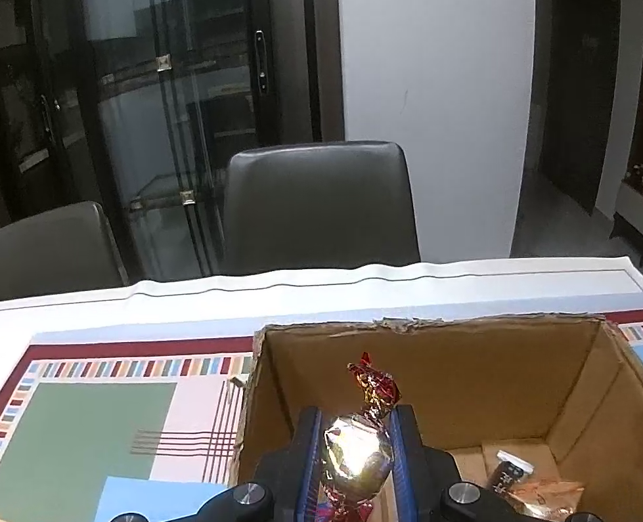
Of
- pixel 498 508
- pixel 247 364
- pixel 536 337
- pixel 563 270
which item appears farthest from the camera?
pixel 563 270

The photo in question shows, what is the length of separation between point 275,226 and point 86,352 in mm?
450

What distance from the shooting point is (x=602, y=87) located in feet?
6.716

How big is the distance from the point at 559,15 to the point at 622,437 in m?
3.473

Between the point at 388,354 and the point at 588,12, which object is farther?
the point at 588,12

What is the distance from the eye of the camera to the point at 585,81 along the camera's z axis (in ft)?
7.375

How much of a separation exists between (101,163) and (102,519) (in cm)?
140.0

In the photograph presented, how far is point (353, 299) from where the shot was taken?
519 millimetres

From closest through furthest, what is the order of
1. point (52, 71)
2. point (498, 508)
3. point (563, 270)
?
point (498, 508) < point (563, 270) < point (52, 71)

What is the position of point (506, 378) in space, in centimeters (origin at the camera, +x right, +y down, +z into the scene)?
(12.9, 8.0, 25.3)

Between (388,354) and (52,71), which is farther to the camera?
(52,71)

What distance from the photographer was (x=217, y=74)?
47.83 inches

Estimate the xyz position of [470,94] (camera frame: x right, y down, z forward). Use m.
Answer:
(0.441, -0.526, 1.111)

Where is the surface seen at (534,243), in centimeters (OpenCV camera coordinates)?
(119.3, -12.5, 205.7)

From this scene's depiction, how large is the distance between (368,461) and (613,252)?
250.3 centimetres

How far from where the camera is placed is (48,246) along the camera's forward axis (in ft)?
2.178

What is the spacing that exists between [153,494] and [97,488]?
0.065 m

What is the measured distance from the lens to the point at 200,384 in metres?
0.410

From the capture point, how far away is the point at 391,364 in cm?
25.0

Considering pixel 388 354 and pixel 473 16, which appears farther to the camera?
pixel 473 16

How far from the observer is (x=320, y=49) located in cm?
107.5

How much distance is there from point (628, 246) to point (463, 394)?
2.465m

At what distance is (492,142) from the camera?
46.61 inches
